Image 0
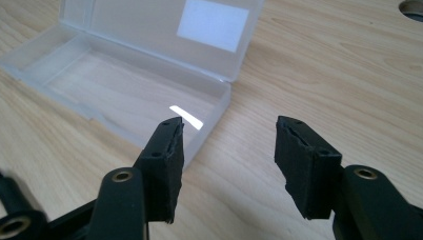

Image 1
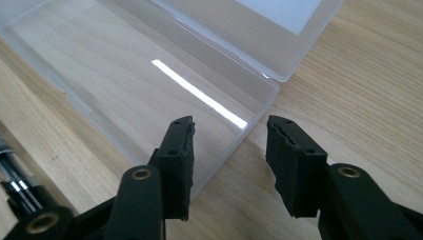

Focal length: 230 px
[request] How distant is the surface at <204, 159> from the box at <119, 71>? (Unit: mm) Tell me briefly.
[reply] Somewhere around 74 millimeters.
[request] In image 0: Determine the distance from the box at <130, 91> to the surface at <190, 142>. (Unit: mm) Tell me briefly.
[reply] It comes to 77 millimeters.
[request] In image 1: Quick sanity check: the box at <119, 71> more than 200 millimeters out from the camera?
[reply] No
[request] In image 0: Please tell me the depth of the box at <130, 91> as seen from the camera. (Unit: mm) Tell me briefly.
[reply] The box at <130, 91> sits about 201 millimeters away.
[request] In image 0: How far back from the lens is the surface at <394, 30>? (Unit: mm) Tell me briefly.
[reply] Its depth is about 224 millimeters.
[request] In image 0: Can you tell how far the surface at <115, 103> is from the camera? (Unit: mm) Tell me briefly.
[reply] About 194 millimeters.
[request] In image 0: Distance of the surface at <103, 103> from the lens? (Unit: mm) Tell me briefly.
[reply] About 195 millimeters from the camera.
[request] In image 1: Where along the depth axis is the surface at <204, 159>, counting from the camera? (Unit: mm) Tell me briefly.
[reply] 114 millimeters, roughly.
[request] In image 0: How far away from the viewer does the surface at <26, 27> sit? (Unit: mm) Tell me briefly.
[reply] It's about 278 millimeters away.
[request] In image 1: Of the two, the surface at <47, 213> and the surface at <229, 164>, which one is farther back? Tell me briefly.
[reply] The more distant is the surface at <229, 164>.
